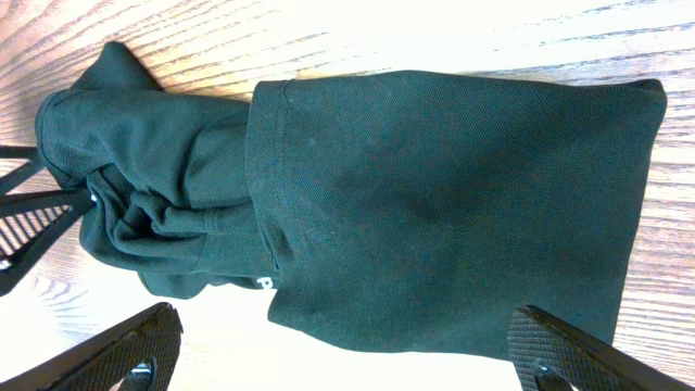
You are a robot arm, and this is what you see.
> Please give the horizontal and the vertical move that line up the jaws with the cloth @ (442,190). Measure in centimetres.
4.8 cm to the right and 0.1 cm up
